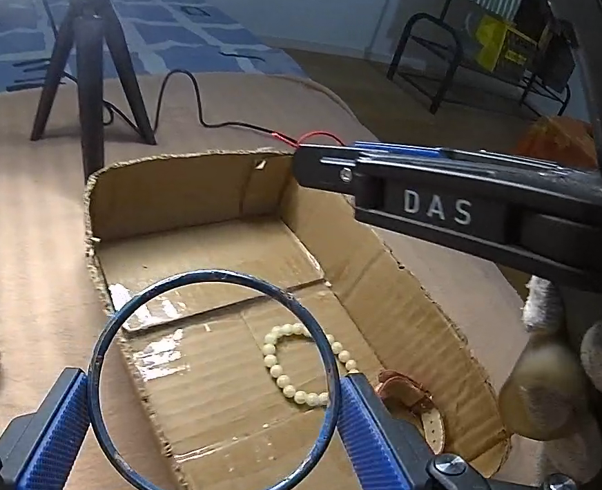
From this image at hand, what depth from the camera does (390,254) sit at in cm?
27.7

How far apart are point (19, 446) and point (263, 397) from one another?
0.585 feet

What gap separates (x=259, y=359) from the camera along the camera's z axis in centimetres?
25.3

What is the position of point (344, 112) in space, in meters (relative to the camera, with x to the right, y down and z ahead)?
(0.067, -0.188, 0.590)

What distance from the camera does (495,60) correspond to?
1841 mm

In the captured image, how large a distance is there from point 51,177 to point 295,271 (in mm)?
222

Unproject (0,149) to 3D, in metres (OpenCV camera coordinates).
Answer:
(-0.278, -0.097, 0.322)

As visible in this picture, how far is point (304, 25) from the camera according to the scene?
1.780 m

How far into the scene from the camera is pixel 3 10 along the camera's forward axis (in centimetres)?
64.3

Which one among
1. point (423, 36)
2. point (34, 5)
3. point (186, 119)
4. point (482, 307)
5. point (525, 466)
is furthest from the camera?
point (423, 36)

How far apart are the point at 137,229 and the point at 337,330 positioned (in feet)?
0.517

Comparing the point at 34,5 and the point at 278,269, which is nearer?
the point at 278,269

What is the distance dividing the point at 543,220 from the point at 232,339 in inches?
8.20

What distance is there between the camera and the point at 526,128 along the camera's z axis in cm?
232.3

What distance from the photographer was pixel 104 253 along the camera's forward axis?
0.266 metres

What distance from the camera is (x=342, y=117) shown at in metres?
0.575

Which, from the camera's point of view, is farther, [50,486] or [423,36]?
[423,36]

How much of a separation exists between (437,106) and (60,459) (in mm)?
1911

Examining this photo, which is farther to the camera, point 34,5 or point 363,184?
point 34,5

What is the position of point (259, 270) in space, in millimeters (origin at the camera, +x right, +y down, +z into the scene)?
(-30, 18, 303)

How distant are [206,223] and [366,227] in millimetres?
122

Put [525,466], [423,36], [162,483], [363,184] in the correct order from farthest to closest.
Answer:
[423,36] → [525,466] → [162,483] → [363,184]

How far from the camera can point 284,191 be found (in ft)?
1.126
